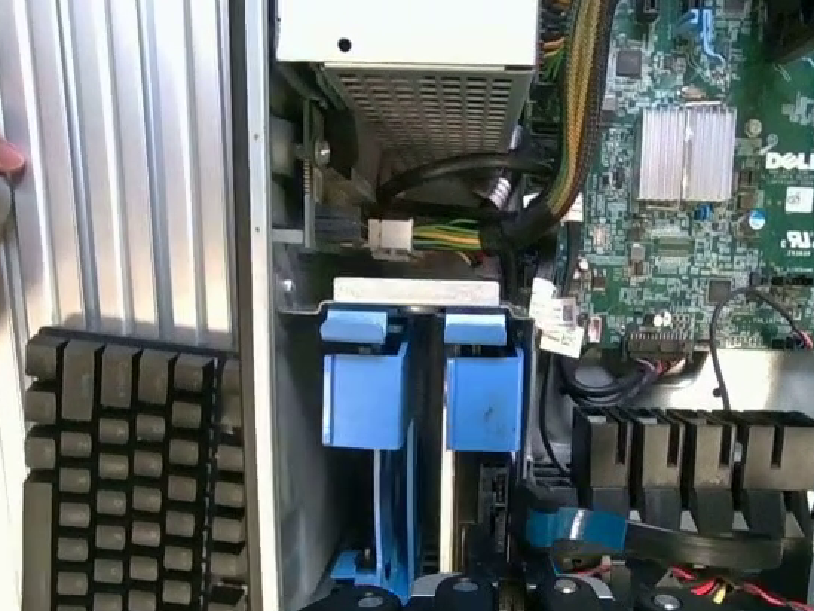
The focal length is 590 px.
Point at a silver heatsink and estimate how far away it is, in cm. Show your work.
Pixel: (688, 141)
Edge pixels: (639, 153), (734, 153)
Span in pixels = 734 - 639 = 95 px
True span ≈ 4.5 cm
Distance from the camera = focal length × true span / span in pixels = 590 × 4.5 / 95 = 27.9 cm
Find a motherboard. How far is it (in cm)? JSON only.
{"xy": [721, 189], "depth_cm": 27.6}
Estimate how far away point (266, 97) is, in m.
0.140
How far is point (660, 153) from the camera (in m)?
0.275
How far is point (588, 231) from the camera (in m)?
0.289
